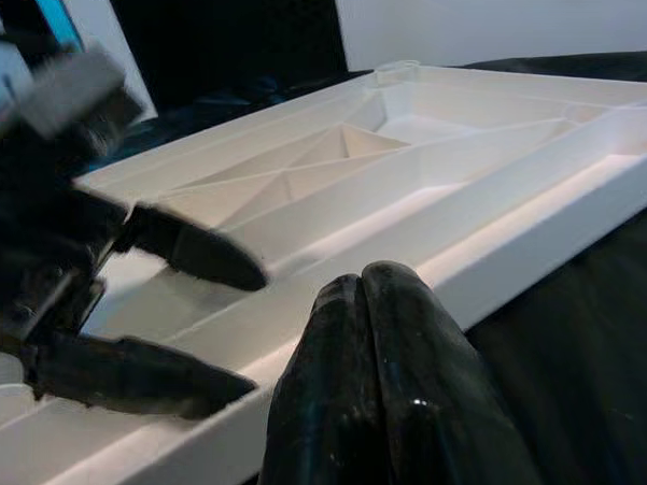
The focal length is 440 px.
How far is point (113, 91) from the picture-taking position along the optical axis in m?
0.129

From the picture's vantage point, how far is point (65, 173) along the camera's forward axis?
0.131 meters

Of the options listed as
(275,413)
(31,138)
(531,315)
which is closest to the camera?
(275,413)

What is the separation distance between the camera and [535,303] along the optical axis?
0.610 feet

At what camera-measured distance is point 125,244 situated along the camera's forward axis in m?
0.179

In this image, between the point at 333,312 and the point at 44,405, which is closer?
the point at 333,312

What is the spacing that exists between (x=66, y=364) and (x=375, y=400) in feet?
0.339

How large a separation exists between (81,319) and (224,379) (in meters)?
0.051

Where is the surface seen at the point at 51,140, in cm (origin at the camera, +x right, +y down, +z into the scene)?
(-7.6, -2.9, 12.2)

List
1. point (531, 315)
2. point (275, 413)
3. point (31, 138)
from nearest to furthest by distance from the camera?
point (275, 413) < point (31, 138) < point (531, 315)

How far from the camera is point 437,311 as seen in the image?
0.235 feet

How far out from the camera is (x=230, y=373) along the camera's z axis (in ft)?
0.455

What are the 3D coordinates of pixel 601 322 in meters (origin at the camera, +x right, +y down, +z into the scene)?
(0.106, 0.030, 0.164)

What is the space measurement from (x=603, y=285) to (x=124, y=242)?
0.198m

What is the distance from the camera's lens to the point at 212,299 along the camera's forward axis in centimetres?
20.2

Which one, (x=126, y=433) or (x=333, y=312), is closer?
(x=333, y=312)

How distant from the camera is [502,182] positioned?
0.659 feet

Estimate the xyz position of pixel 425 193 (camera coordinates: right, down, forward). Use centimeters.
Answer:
(6.6, -3.2, 27.8)

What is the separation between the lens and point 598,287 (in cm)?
17.9

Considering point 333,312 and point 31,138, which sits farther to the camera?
point 31,138

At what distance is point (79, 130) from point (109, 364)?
6.7 cm

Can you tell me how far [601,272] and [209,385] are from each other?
16.9 cm

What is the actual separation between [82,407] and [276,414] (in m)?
0.110
